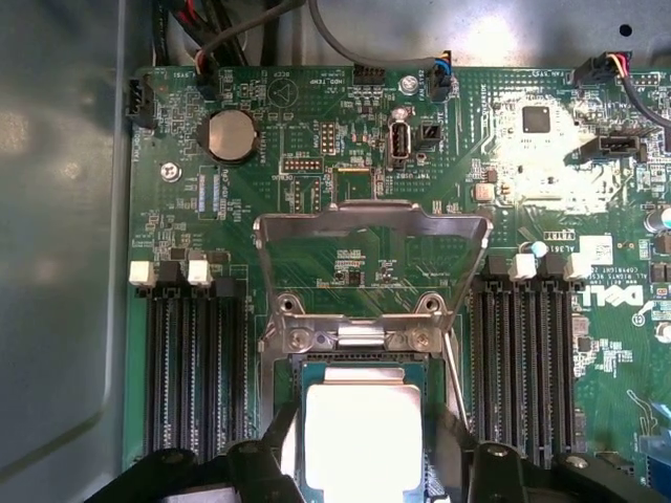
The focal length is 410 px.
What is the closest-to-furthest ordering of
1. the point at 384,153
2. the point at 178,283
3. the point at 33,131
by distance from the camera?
the point at 33,131 → the point at 178,283 → the point at 384,153

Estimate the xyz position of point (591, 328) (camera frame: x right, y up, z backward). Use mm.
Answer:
(102, -29, -162)

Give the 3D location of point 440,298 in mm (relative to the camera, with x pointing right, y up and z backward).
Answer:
(41, -16, -161)

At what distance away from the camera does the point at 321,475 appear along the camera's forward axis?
0.149 metres

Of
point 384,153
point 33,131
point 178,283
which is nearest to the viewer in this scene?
point 33,131

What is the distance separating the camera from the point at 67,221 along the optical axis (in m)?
0.130

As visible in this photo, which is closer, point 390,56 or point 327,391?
point 327,391

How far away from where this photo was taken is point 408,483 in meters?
0.149

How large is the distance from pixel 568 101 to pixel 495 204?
53mm

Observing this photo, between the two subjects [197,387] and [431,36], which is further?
[431,36]

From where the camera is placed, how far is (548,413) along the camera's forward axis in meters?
0.156

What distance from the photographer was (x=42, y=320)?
0.118 m

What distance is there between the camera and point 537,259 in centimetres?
15.5

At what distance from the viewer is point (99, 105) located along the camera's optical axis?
0.147 m

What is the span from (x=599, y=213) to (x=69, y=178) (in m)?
0.194

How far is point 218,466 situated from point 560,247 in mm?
146

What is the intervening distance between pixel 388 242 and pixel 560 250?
69 mm

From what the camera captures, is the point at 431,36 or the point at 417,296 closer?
the point at 417,296

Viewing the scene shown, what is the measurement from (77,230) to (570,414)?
0.619 feet

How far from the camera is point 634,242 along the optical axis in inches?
6.44

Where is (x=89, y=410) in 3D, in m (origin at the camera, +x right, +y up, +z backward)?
(-0.085, -0.053, -0.141)

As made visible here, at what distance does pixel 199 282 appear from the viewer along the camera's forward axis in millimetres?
143

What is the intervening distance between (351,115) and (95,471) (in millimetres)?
163
